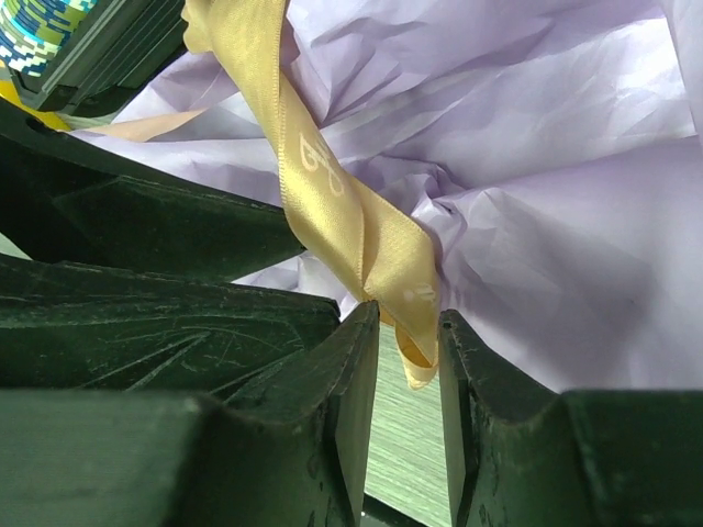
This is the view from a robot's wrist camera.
Is the tan ribbon seen at [363, 236] on the gripper's line, within 1 cm?
no

I need the approach-axis distance from the fingertips to the tan ribbon seen at [363, 236]. Use cm.
1.6 cm

teleop check: sideways distance from claw to the lilac paper seen at [511, 112] (cm)?
right: 3.7 cm

